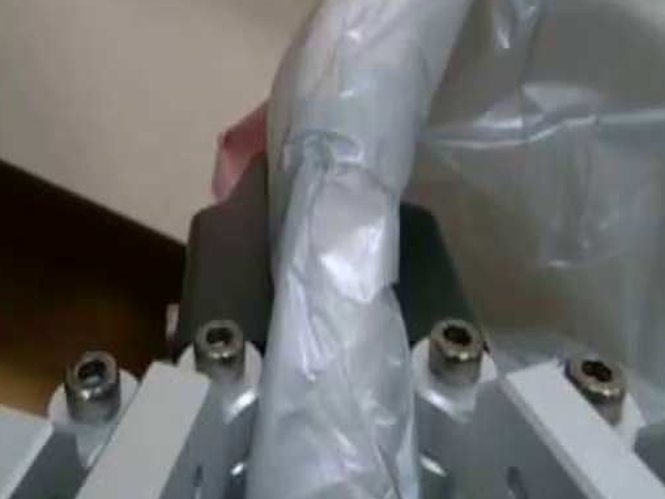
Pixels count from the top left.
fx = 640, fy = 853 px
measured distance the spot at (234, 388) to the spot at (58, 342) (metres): 0.479
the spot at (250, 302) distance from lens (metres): 0.106
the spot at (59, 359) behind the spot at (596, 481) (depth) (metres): 0.436
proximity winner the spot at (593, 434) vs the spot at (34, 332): spot at (593, 434)
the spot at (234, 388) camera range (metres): 0.093
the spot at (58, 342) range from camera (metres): 0.518
